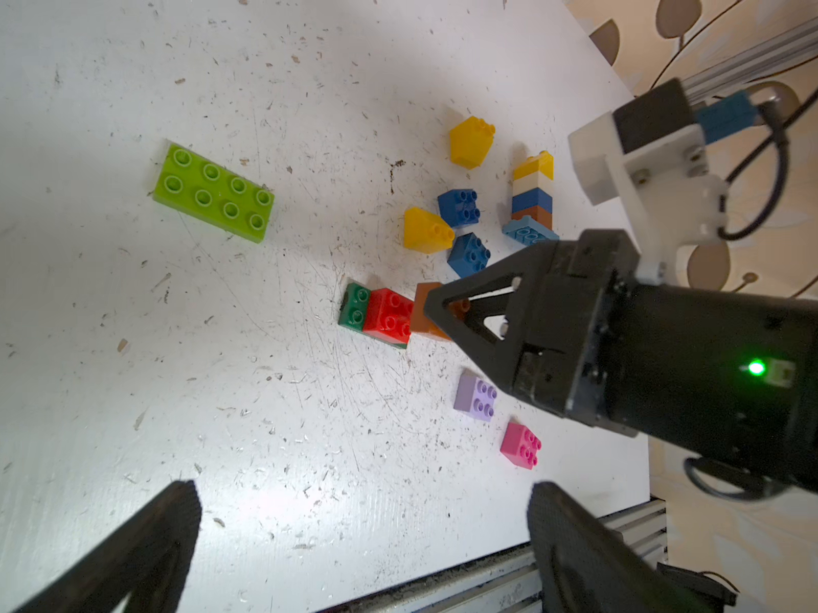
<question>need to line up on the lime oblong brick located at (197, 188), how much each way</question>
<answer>3.8 in to the left and 2.2 in up.</answer>
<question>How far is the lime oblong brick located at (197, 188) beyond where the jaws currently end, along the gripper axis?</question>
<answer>5.7 in.</answer>
